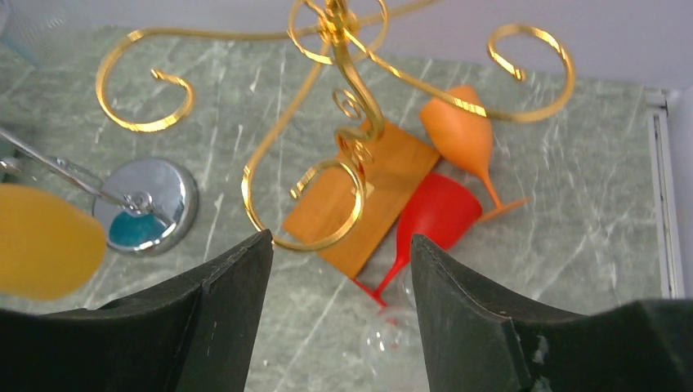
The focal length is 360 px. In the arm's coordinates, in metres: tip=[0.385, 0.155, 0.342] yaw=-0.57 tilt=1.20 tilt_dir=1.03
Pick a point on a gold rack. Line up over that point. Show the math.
Gold rack: at (337, 26)
Where the gripper would land: (369, 291)
Error right in the picture ≈ -0.004 m
Error up in the picture ≈ 0.122 m
Picture right, in the arm's axes = (cos(yaw), sin(yaw)) = (cos(-0.57), sin(-0.57)) = (0.842, -0.540)
Picture up, in the arm's axes = (-sin(yaw), cos(yaw)) = (0.540, 0.842)
Move = error right × picture right + error up × picture up = -0.004 × (0.842, -0.540) + 0.122 × (0.540, 0.842) = (0.063, 0.105) m
Goal = tip + move = (0.385, 0.155) + (0.063, 0.105) = (0.448, 0.260) m
Distance to move = √(0.063² + 0.105²) = 0.122 m
Lined up already (within 0.02 m)? 0.122 ≥ 0.02, so no
